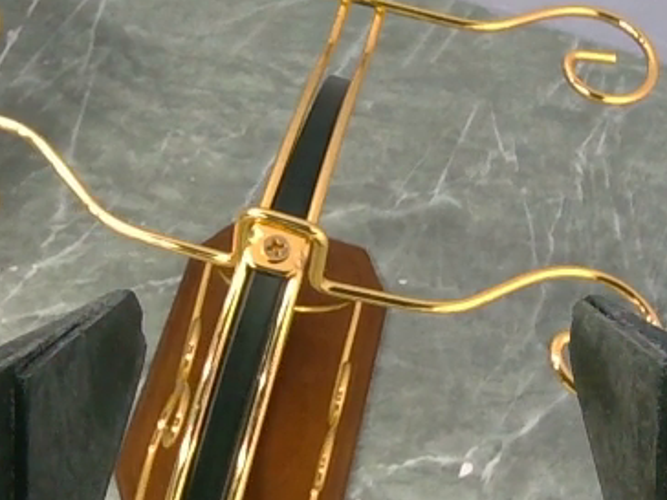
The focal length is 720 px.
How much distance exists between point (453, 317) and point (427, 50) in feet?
0.761

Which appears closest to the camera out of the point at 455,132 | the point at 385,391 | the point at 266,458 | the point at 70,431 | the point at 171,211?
the point at 70,431

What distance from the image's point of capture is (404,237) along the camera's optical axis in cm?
52.9

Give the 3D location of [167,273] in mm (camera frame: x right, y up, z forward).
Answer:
(-112, -16, 500)

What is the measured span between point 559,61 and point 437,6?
0.117 m

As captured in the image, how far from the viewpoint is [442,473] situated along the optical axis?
0.468 meters

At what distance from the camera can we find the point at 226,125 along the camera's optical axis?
54.8 centimetres

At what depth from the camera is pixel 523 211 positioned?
546mm

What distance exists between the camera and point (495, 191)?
551mm

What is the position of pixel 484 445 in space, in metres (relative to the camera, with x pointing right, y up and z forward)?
(0.101, -0.130, 0.477)

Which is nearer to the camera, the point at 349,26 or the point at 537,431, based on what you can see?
the point at 537,431

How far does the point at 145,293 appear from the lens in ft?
1.620

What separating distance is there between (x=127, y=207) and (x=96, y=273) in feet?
0.170

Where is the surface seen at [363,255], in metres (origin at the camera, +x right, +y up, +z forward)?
(0.022, -0.004, 0.514)

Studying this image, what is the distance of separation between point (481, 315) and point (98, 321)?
41.1cm

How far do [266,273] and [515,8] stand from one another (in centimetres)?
49.6

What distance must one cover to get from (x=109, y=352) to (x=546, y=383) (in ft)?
1.368

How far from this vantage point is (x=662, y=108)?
1.960ft

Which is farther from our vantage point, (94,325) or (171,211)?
(171,211)

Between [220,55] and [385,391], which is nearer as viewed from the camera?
[385,391]

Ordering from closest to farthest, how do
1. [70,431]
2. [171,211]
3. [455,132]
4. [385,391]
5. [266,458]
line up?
[70,431] → [266,458] → [385,391] → [171,211] → [455,132]

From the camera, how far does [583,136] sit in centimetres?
57.8

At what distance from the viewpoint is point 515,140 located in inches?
22.42
